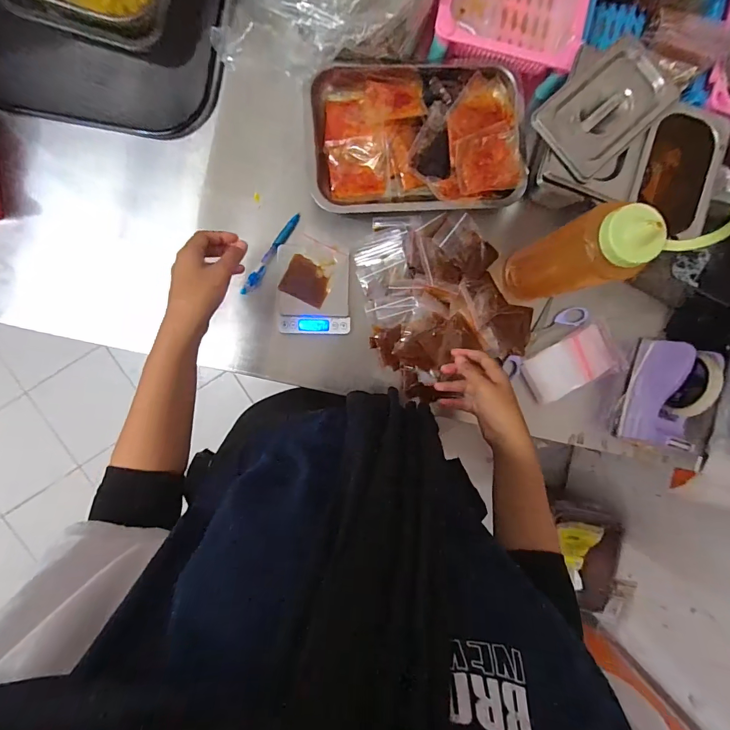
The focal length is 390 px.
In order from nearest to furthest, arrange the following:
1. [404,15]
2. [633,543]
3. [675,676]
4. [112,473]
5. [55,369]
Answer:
[112,473], [404,15], [675,676], [633,543], [55,369]

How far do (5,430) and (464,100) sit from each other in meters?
1.63

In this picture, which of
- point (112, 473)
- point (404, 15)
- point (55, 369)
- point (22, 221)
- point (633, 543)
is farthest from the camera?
point (55, 369)

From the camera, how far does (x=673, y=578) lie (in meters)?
0.93

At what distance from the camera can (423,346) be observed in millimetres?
549

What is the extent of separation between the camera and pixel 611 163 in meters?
0.47

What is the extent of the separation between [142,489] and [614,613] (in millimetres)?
1236

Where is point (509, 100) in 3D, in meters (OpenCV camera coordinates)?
(0.200, -0.367, 0.543)

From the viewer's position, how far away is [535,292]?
548 mm

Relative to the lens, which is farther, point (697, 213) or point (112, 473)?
point (697, 213)

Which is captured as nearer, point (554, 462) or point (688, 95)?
point (688, 95)

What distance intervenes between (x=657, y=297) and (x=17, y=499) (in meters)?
1.81

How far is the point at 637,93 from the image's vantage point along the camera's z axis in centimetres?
46.4

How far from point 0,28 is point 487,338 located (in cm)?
74.8

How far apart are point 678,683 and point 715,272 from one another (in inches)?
36.37

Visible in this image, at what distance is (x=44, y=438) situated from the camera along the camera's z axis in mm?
1330

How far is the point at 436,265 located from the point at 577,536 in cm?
99.4

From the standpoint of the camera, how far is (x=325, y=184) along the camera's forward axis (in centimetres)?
54.7

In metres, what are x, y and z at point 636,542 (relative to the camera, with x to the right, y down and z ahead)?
(0.725, 0.473, 1.041)

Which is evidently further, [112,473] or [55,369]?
[55,369]

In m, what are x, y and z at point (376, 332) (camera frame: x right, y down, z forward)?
(0.016, -0.046, 0.553)

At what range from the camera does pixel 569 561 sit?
118.6cm

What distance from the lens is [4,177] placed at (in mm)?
548
